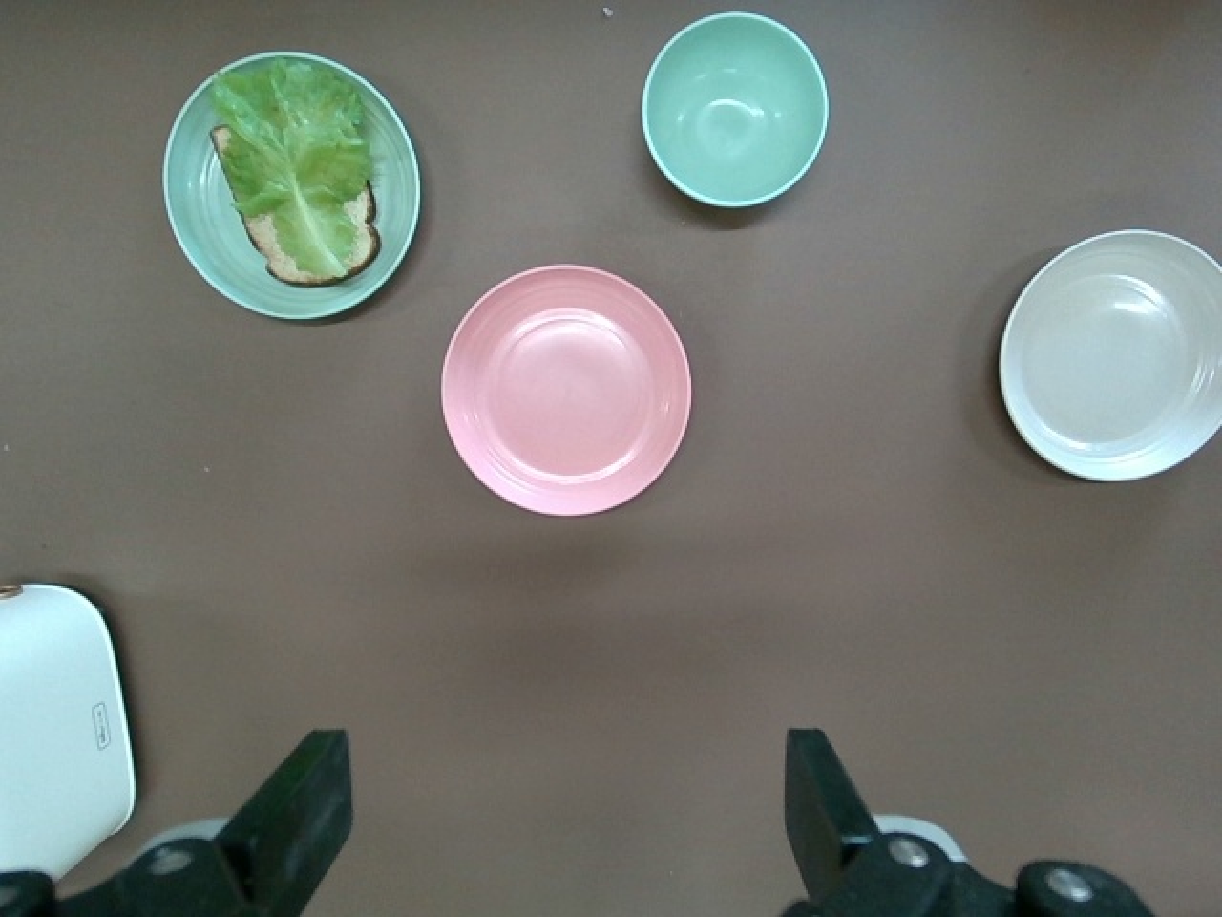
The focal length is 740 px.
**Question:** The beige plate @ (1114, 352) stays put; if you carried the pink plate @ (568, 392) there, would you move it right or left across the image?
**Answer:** Right.

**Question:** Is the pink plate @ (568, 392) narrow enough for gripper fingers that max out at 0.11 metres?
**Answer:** No.

